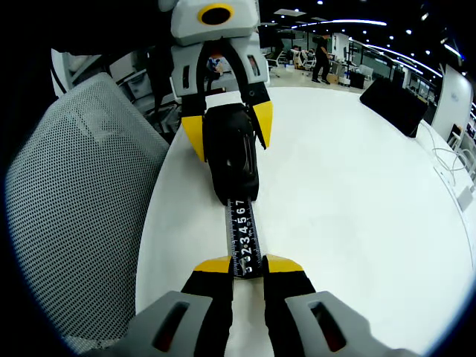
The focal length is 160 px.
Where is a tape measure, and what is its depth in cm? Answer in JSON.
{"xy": [243, 237], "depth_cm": 13.1}
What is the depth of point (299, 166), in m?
0.192
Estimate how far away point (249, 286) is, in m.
0.109
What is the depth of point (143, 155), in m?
0.207
